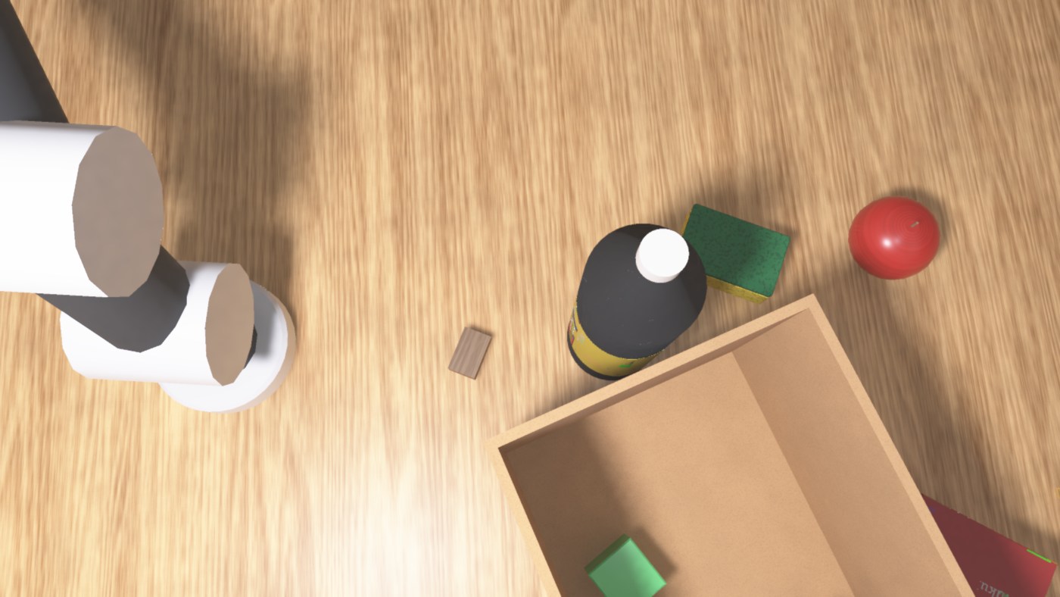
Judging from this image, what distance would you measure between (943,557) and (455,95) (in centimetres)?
61.4

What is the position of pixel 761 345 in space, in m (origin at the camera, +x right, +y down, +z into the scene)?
(0.204, 0.042, 0.683)

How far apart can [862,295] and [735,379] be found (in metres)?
0.16

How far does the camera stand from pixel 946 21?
0.85 m

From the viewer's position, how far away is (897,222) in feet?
2.38

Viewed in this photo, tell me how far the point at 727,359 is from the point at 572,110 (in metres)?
0.31

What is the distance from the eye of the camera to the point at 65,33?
846 mm

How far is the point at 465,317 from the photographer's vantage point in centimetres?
77.9

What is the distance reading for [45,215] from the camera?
411 mm

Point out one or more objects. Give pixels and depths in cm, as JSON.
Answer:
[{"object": "block", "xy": [469, 353], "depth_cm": 75.6}, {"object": "sponge", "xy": [736, 253], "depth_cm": 75.3}]

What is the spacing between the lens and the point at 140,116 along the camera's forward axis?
32.49 inches

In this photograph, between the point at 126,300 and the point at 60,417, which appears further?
the point at 60,417

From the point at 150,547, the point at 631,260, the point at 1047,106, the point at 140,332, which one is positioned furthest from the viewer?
the point at 1047,106

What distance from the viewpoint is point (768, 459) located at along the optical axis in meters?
0.75

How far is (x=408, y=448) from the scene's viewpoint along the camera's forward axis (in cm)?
75.2

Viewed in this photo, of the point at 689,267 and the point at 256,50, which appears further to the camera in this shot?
the point at 256,50

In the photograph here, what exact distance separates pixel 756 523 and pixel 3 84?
68.5cm

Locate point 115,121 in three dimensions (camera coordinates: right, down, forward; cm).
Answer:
(-44.1, -18.8, 82.4)
